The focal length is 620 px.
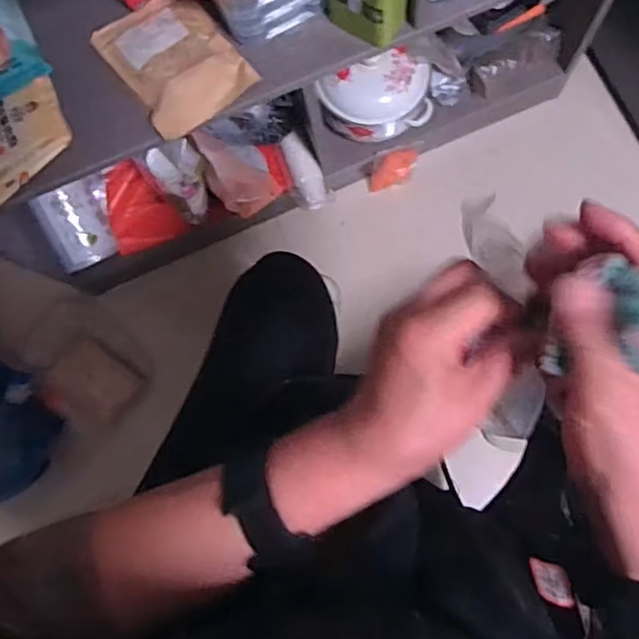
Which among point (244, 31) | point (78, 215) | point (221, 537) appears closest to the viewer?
point (221, 537)

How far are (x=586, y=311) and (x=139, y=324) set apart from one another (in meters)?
0.99

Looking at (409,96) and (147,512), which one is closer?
(147,512)

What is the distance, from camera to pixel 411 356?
302 mm

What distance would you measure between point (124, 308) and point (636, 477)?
3.240 ft

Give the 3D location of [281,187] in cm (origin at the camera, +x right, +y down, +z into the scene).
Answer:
(-6.1, -23.0, 103.8)

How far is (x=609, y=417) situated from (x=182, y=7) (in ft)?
2.36

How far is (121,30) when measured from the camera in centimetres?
75.5

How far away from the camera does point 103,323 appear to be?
44.12 inches

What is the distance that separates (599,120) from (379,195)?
443 millimetres

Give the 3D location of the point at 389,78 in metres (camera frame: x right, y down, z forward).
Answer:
(0.112, -0.382, 0.928)

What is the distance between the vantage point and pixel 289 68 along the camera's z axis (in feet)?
2.53

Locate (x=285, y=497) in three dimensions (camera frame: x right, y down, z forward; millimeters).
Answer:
(-16, 88, 328)

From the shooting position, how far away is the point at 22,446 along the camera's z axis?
1.02 meters

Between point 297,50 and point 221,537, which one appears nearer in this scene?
point 221,537

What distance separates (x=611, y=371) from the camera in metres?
0.25

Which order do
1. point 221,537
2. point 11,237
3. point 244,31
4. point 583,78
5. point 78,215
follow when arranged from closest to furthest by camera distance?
point 221,537
point 244,31
point 11,237
point 78,215
point 583,78

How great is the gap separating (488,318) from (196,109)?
0.54m

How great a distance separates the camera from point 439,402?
11.97 inches

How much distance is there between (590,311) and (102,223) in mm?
905

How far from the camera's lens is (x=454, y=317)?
30.0 centimetres

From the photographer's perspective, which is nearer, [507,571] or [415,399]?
[415,399]

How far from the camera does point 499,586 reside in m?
0.37
